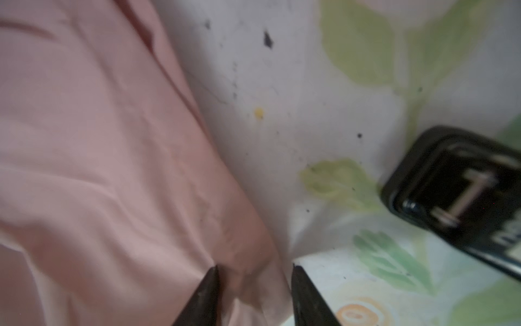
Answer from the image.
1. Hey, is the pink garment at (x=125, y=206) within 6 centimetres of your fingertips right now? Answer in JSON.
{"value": false}
